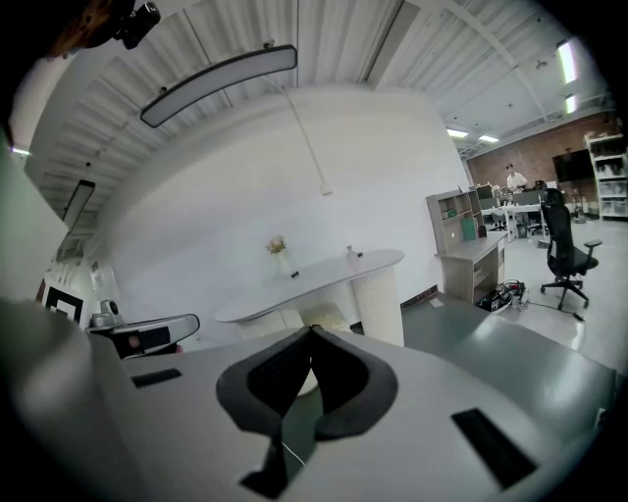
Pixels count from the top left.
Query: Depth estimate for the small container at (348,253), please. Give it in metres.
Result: 0.933 m.
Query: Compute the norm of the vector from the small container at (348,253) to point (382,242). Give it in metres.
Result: 0.475 m.
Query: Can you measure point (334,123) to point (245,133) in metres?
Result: 0.804 m.
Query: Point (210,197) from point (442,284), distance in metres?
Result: 2.437 m.
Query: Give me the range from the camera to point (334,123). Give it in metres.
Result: 1.095 m.
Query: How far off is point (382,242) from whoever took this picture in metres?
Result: 1.219 m.
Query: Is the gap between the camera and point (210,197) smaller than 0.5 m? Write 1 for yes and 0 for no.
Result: 0
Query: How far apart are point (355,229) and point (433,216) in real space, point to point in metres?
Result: 0.827 m.
